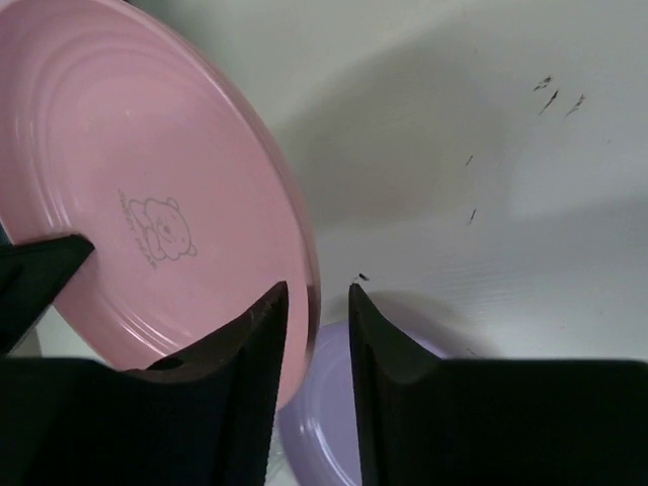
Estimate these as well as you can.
- Which is further off, the plate near (x=132, y=182) or pixel (x=478, y=343)?
- Pixel (x=478, y=343) lies farther out.
- The plate near (x=132, y=182) to pixel (x=569, y=296), how far?
- approx 25.2 cm
- Calculate the distance from pixel (x=165, y=334) to pixel (x=32, y=273).
- It's about 8.0 cm.
